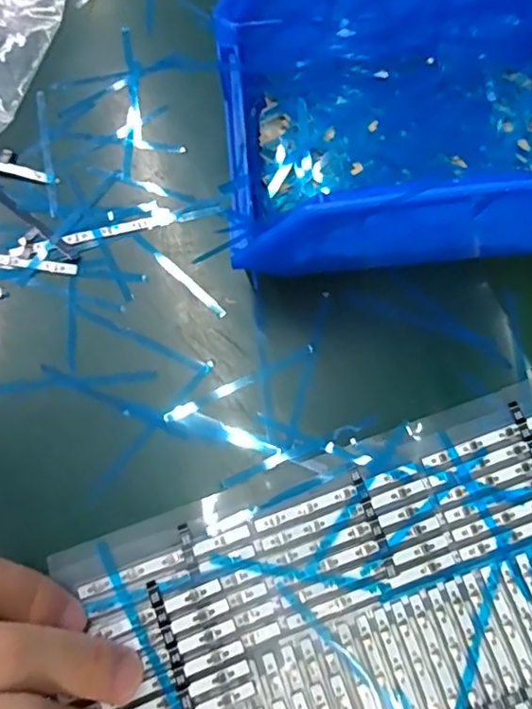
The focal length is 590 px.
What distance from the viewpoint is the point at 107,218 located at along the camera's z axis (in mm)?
242

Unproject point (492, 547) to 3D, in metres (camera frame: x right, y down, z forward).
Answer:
(0.079, 0.066, 0.200)

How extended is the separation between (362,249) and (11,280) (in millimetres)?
138

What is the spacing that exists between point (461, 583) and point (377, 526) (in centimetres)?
3.4

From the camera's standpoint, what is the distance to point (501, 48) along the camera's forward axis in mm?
229

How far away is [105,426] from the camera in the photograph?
8.68 inches

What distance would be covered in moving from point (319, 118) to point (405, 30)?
0.05 m

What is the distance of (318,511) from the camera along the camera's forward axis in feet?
0.68

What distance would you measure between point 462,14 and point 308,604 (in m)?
0.22

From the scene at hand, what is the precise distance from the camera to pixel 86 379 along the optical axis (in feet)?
0.74

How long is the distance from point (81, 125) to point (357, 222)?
14.4cm

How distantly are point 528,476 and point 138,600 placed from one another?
14.1 cm

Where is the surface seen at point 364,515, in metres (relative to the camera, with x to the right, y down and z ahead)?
(0.035, 0.056, 0.206)

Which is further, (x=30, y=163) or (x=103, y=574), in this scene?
(x=30, y=163)

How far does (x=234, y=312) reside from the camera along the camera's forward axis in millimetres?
229

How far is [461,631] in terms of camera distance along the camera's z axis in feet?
0.64

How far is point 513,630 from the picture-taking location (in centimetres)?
19.4

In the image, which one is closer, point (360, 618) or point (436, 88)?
point (360, 618)

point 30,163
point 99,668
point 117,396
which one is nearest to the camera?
point 99,668

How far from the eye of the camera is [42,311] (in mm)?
233

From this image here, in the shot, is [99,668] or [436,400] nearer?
[99,668]

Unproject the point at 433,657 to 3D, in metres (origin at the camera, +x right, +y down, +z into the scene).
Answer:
(0.056, 0.100, 0.195)

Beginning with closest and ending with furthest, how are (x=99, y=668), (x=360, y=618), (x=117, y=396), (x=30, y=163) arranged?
(x=99, y=668), (x=360, y=618), (x=117, y=396), (x=30, y=163)
